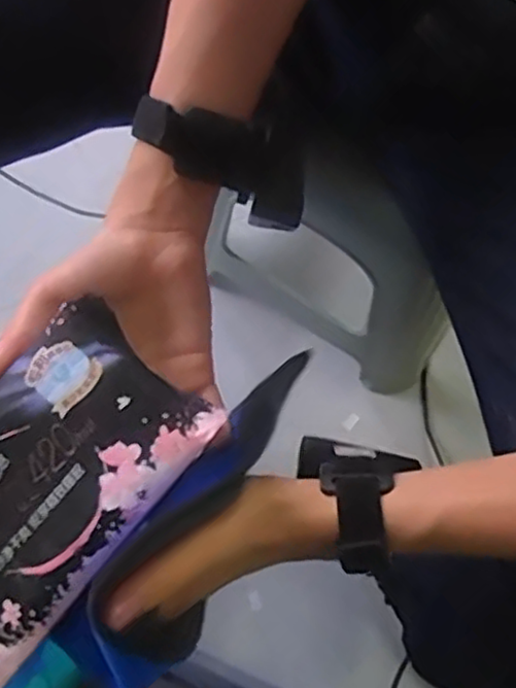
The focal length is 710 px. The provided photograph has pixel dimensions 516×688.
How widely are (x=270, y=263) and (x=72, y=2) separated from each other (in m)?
0.447

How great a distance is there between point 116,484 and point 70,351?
0.064 metres

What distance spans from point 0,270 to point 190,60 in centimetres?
55.6

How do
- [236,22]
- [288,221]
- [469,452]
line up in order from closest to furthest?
1. [236,22]
2. [288,221]
3. [469,452]

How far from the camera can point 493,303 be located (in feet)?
1.389

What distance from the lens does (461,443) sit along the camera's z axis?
84.6cm

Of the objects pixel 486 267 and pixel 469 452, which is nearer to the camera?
pixel 486 267

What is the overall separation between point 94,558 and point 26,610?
0.125 ft

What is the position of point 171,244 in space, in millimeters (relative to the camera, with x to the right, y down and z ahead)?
(-46, -53, 375)

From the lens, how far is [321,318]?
84.1cm

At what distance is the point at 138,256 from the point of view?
1.218 feet

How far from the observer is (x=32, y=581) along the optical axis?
0.318 meters

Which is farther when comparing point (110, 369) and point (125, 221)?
point (125, 221)

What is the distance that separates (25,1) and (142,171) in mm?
136

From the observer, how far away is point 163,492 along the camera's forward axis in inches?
12.79

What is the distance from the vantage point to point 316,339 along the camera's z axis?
84.9 cm

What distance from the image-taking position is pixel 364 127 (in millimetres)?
437

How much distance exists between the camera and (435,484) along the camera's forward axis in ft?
1.154

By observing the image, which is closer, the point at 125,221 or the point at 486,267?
the point at 125,221

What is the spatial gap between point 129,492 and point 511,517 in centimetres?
17.5

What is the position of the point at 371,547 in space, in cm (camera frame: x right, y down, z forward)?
(5.3, 9.6, 34.0)

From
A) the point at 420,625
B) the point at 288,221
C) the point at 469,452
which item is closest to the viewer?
the point at 288,221

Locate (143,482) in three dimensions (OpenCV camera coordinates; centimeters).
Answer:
(-5.2, 6.2, 31.9)
